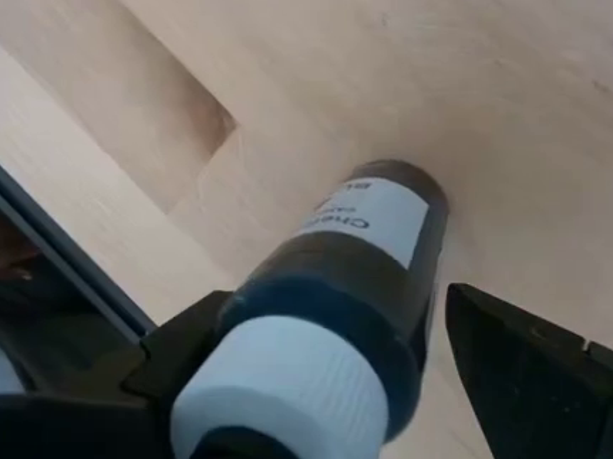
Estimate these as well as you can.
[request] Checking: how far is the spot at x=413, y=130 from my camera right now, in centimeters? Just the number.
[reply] 12.8
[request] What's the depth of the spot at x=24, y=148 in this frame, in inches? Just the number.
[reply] 7.1
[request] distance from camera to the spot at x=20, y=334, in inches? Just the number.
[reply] 19.9
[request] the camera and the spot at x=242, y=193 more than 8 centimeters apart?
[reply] Yes.
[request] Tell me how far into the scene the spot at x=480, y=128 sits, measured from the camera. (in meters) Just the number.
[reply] 0.123
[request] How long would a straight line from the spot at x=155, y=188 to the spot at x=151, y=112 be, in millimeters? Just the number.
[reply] 27
